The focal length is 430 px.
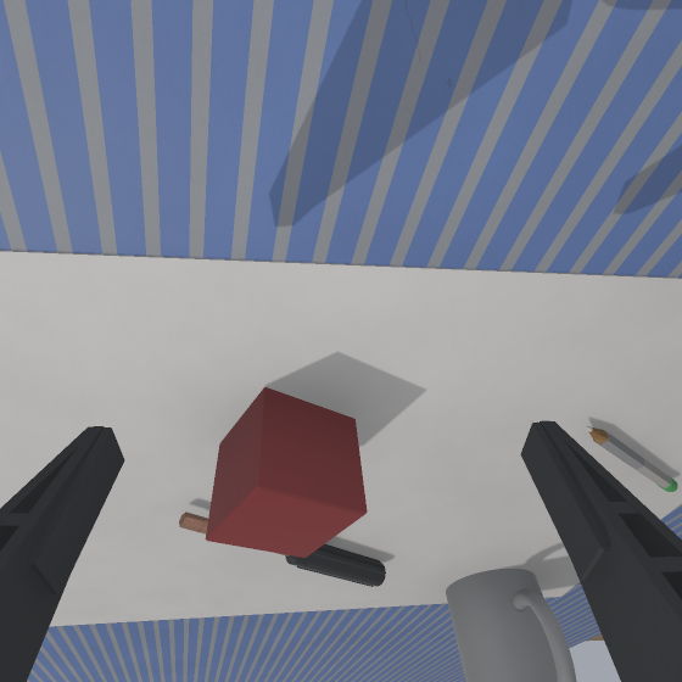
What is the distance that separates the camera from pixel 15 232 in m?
0.115

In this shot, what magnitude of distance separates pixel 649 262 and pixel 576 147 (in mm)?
53

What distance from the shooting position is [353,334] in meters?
0.148

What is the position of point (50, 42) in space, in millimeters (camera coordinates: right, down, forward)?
(-59, -61, 88)

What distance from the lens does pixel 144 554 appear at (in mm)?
254

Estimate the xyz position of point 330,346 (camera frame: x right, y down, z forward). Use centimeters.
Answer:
(-0.4, 0.2, 15.1)

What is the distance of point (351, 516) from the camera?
0.491 feet

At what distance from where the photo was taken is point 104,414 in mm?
167

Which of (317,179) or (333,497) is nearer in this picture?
(317,179)

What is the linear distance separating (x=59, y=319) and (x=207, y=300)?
0.047 m

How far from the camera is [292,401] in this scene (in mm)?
165

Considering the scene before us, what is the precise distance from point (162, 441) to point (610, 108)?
0.188 meters

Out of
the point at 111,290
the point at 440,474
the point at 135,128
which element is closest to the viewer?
the point at 135,128

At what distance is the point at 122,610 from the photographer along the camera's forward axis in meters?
0.315

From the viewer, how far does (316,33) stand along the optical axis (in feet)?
0.297

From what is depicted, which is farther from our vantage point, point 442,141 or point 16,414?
point 16,414

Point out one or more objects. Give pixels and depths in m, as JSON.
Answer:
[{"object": "pencil", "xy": [632, 458], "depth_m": 0.207}, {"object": "block", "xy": [286, 478], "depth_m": 0.140}, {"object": "mug", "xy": [507, 629], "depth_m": 0.291}, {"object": "screwdriver", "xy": [319, 560], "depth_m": 0.249}]

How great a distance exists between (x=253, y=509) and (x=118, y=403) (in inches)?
2.66
